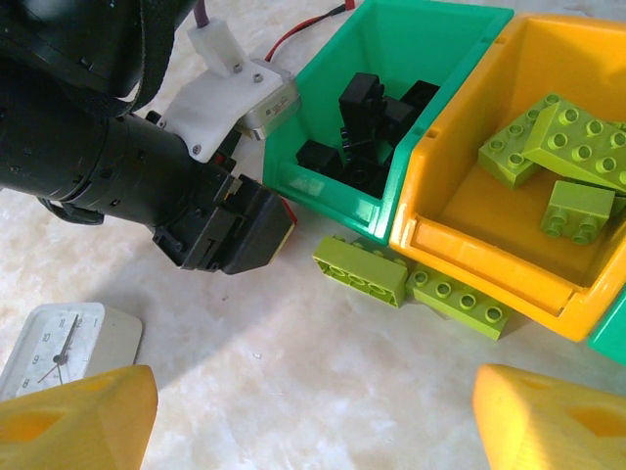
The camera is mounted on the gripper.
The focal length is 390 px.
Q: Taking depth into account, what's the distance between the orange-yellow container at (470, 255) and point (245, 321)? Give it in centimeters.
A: Just about 17.0 cm.
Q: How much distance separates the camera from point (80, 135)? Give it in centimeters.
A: 16.6 cm from the camera.
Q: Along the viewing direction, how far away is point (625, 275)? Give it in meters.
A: Approximately 0.176 m.
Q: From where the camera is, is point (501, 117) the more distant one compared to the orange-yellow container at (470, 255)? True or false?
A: true
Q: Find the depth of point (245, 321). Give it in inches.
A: 11.7 in or so.
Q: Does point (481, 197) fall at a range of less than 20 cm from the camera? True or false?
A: false
